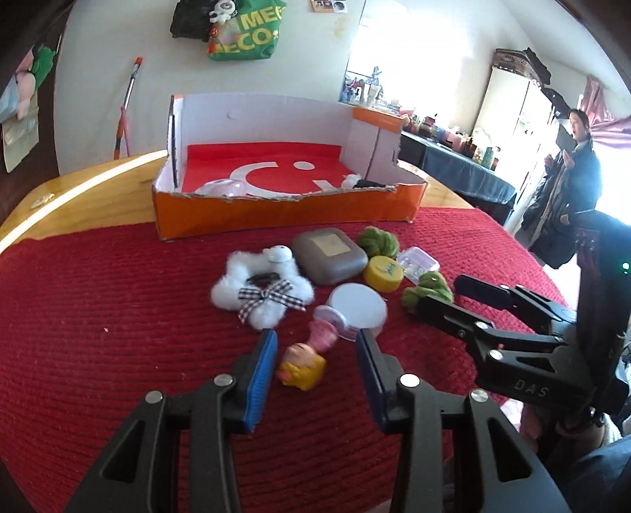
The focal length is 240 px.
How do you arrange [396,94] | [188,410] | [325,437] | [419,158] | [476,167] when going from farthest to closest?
[396,94], [476,167], [419,158], [325,437], [188,410]

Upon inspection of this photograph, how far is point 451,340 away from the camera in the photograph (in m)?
0.150

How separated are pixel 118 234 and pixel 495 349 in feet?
0.944

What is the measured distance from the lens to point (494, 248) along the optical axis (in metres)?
0.296

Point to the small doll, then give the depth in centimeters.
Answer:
[303, 364], 10.6 centimeters

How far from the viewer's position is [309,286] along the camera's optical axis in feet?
0.479

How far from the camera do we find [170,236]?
0.555ft

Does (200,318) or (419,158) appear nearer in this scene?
(200,318)

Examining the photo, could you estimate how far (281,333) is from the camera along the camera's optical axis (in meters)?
0.134

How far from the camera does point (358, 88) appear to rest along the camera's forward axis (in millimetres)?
1137

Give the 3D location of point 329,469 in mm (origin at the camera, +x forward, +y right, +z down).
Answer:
(82, 6, 88)

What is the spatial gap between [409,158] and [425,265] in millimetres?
942

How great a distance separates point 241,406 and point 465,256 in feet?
0.907

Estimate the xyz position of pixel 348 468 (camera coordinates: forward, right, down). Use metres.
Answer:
(0.084, 0.015, 0.089)

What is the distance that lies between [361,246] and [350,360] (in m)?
0.095

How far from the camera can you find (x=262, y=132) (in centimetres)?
31.6

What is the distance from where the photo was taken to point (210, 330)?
12.4 centimetres

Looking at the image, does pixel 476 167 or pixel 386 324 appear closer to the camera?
pixel 386 324

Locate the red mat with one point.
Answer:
[98,336]
